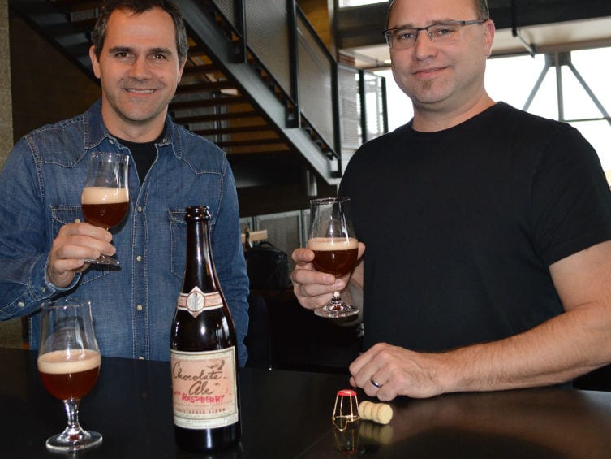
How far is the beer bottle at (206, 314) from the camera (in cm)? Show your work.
Edges: (197, 205), (208, 452)
Real size ~ 37.0 cm
Size in pixels = sqrt((208 - 197)**2 + (452 - 205)**2) = 247 px
Focal length ~ 680 px
Depth = focal length * real size / size in pixels = 680 * 37.0 / 247 = 101.9 cm
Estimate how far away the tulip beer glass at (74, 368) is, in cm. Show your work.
Edges: (68, 301), (70, 452)
Real size ~ 23.4 cm
Size in pixels = sqrt((70 - 68)**2 + (452 - 301)**2) = 151 px
Depth = focal length * real size / size in pixels = 680 * 23.4 / 151 = 105.4 cm
